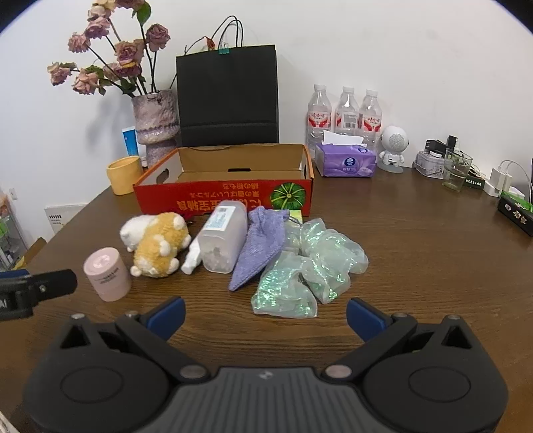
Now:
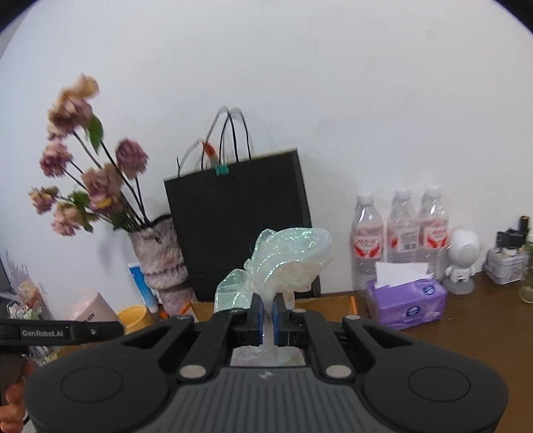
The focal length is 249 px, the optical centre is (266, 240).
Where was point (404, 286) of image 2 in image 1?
[344, 146]
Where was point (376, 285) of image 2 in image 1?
[323, 143]
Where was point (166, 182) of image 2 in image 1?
[177, 57]
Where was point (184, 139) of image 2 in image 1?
[190, 35]
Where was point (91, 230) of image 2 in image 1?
[103, 93]
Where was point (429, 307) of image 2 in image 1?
[362, 163]
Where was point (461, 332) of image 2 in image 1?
[389, 187]
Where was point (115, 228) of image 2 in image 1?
[123, 93]
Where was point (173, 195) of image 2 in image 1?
[182, 67]
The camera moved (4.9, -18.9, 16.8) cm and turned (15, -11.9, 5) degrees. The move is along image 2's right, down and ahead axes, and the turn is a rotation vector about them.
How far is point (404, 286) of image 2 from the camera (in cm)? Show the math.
Same point in image 1: (344, 146)
Lens distortion: too large to triangulate
Depth ≈ 38.8 cm
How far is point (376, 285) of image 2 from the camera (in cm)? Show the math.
Same point in image 1: (323, 143)
Lens distortion: too large to triangulate
Depth ≈ 41.0 cm
